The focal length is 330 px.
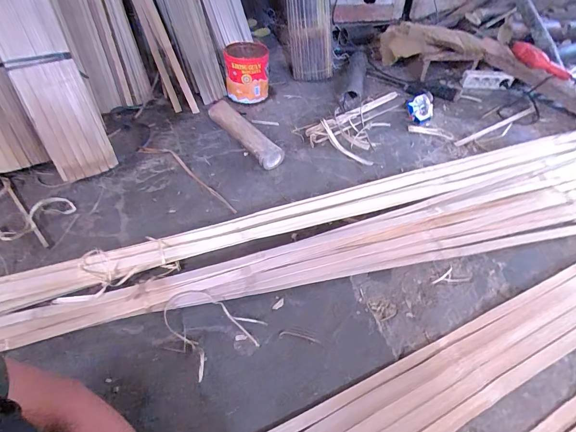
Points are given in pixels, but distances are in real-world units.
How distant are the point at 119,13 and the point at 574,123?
64.29 inches

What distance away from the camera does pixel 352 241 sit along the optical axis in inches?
29.57

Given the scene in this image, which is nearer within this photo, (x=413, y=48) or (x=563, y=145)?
(x=563, y=145)

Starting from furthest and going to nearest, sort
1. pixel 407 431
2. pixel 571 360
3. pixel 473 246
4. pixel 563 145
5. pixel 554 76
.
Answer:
pixel 554 76 > pixel 563 145 > pixel 473 246 > pixel 571 360 > pixel 407 431

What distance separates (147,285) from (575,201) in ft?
3.57

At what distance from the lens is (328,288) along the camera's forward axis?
2.244 ft

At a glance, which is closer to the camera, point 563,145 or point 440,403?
point 440,403

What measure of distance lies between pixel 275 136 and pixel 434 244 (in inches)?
23.28

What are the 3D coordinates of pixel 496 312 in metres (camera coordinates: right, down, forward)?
(0.417, 0.194, 0.659)

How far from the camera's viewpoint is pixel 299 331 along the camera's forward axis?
0.62 meters

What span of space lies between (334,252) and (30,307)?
0.59 m

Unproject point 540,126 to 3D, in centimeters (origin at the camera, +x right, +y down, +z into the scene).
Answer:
(87.7, -31.1, 114.4)

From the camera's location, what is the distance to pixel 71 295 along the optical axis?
0.62 metres

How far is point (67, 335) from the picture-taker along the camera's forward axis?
0.58m

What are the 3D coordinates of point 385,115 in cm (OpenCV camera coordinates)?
(34.1, -35.4, 115.7)

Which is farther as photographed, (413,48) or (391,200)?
(413,48)

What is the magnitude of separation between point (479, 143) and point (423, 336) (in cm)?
77.8

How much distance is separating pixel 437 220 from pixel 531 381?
0.37 metres

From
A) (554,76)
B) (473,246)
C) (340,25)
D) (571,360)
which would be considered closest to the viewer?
(571,360)

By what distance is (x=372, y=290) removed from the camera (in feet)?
2.26

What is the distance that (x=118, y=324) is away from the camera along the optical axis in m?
0.60

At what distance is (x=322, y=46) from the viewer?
1.20m

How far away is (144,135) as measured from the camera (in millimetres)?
1084
